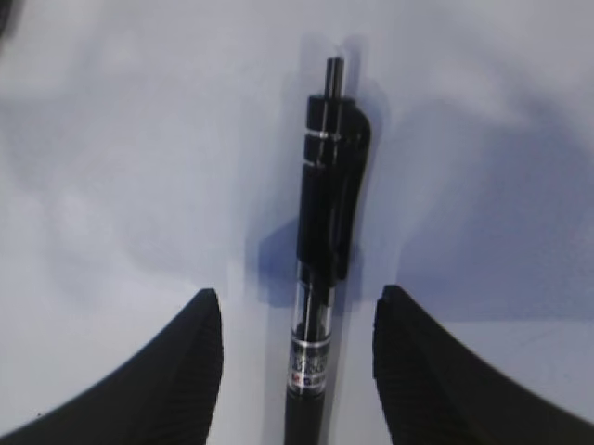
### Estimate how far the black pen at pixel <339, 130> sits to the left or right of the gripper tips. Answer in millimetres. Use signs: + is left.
-11

